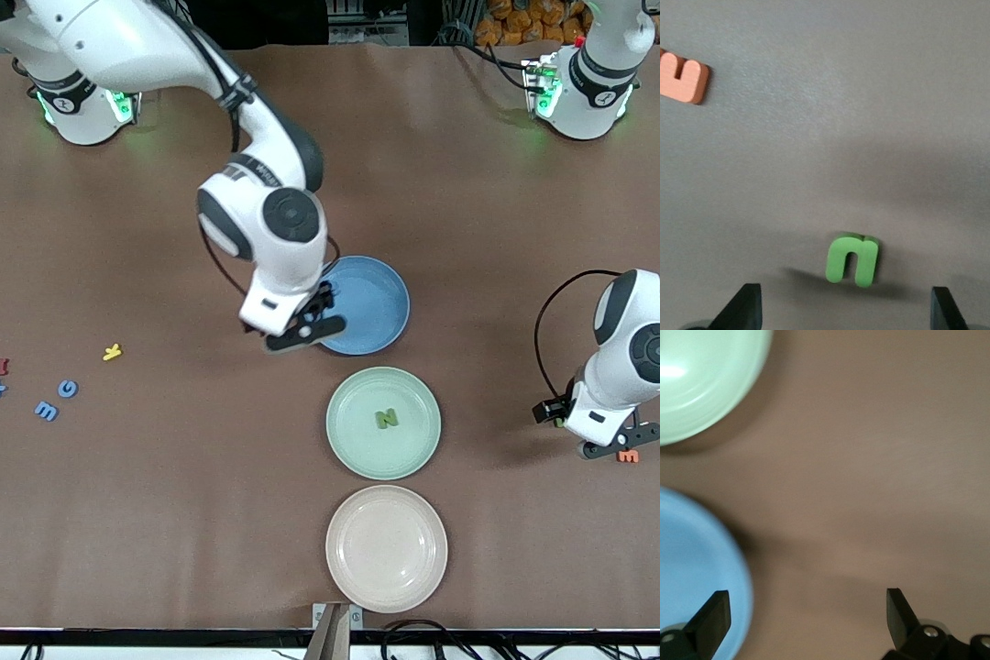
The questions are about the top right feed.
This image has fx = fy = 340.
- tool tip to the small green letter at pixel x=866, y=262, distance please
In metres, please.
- 0.024m
